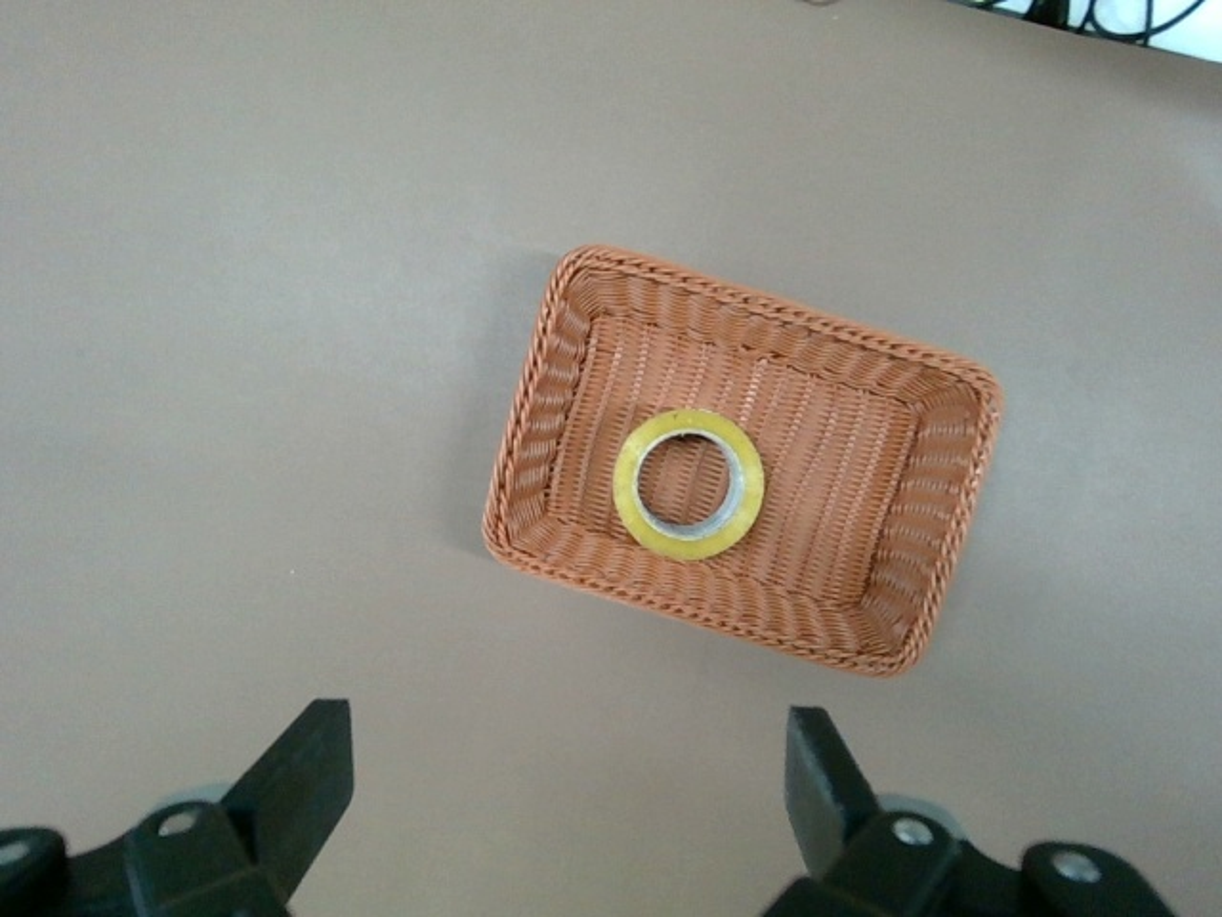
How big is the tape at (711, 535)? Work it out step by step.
True size: about 11.7 cm
Opposite edges: (688, 409), (688, 558)
Size in pixels = 558 - 409 = 149 px
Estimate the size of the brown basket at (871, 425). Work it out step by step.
True size: about 34.3 cm
Opposite edges: (518, 393), (965, 531)
Size in pixels = sqrt((965 - 518)^2 + (531 - 393)^2) = 468 px
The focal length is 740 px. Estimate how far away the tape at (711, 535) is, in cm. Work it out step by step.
Distance from the camera = focal length * true size / size in pixels = 740 * 11.7 / 149 = 58.1 cm
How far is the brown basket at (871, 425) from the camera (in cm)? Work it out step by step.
Distance from the camera = focal length * true size / size in pixels = 740 * 34.3 / 468 = 54.2 cm
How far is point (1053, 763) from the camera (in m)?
0.621
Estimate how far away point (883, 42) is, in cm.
58.0
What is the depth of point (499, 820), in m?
0.629
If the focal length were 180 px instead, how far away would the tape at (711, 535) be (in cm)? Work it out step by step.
Distance from the camera = focal length * true size / size in pixels = 180 * 11.7 / 149 = 14.1 cm
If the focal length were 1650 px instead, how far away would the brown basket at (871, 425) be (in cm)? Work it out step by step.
Distance from the camera = focal length * true size / size in pixels = 1650 * 34.3 / 468 = 120.9 cm
